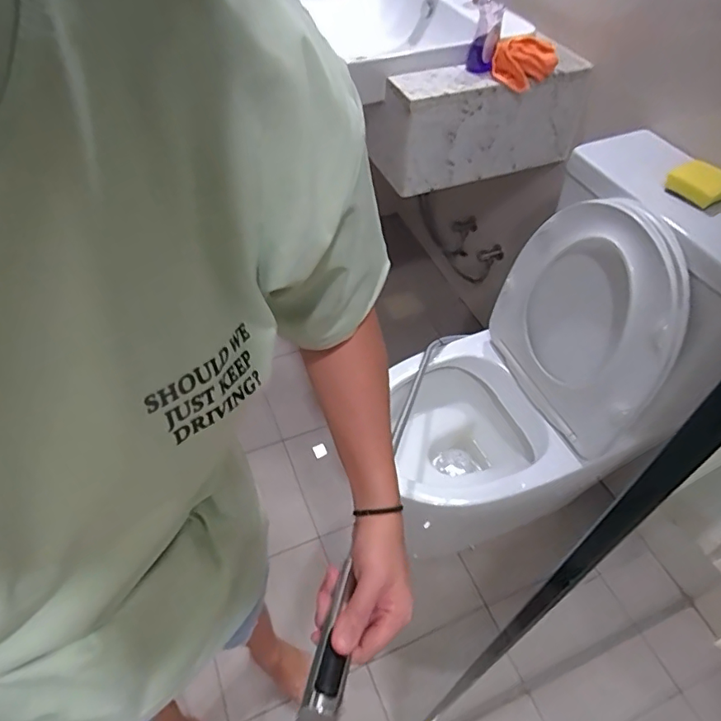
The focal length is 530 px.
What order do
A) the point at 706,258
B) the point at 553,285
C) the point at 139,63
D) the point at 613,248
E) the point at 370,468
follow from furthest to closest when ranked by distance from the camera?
the point at 553,285, the point at 613,248, the point at 706,258, the point at 370,468, the point at 139,63

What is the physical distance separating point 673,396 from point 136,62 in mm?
960

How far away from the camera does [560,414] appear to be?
103.2 centimetres

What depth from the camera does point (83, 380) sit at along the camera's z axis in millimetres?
205

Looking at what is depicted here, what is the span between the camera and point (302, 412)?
1.490 metres

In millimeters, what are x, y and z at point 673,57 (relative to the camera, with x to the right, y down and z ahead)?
(604, -585, 1019)

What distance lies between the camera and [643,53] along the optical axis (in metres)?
1.072

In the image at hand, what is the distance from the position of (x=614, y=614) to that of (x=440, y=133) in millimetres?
1162

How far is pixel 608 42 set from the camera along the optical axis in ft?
3.679

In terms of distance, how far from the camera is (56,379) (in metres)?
0.199

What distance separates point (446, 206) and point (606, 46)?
2.068 feet

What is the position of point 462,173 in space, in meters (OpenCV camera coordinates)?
(0.216, -0.396, 1.121)

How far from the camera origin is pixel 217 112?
209mm

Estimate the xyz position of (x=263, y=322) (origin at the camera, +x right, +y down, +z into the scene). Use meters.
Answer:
(-0.051, -0.020, 0.277)

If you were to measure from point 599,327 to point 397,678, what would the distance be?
0.827 meters

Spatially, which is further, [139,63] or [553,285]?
[553,285]

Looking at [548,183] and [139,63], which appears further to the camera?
[548,183]

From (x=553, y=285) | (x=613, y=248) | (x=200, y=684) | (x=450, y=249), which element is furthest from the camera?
(x=450, y=249)

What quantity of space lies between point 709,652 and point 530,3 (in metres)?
1.548

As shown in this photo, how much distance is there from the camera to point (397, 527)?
0.471 metres

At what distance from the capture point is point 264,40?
0.207 metres

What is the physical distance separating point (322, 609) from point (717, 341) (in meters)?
0.696
